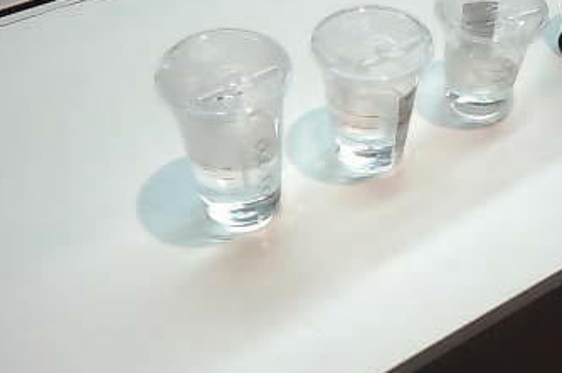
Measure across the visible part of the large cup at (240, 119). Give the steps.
Real size ≈ 15.6 cm
Edges: (207, 31), (275, 208)
Apparent size = √((275 − 207)² + (208 − 31)²) = 190 px
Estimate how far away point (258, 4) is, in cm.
84.3
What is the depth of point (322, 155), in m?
0.686
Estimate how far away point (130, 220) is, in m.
0.635
